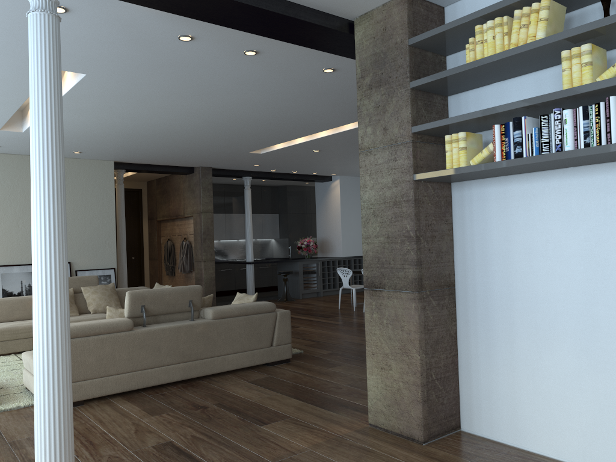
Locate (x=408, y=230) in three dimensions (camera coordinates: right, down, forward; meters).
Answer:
(0.67, -0.01, 3.57)

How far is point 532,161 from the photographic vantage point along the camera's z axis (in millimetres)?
2883

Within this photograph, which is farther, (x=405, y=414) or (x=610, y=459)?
(x=405, y=414)

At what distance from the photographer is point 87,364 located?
4665mm

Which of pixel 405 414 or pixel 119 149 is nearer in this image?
pixel 405 414

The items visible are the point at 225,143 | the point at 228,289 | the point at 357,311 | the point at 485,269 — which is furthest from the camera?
the point at 228,289

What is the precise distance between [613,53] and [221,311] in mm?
4064

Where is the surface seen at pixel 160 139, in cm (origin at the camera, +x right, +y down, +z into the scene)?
(-227, -140, 819)

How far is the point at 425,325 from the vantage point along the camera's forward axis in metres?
3.55

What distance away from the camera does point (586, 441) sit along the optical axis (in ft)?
10.1

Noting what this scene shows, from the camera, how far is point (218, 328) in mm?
5467

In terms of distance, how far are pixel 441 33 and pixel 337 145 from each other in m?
5.88

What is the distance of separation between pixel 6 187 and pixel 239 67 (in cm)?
596

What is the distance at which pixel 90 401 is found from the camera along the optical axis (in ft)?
15.6

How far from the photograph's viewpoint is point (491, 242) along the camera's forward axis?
354 cm

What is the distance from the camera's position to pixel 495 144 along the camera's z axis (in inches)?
122

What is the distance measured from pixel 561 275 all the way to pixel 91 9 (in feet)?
11.5

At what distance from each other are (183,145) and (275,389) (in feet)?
16.5

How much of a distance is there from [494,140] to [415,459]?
1.98 meters

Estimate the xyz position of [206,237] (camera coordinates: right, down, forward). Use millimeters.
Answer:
(-2116, 144, 11136)

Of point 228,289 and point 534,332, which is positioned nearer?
point 534,332

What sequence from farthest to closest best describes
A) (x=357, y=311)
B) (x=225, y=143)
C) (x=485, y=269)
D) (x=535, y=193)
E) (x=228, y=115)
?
(x=357, y=311) > (x=225, y=143) > (x=228, y=115) > (x=485, y=269) > (x=535, y=193)

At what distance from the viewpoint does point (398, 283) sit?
364 cm
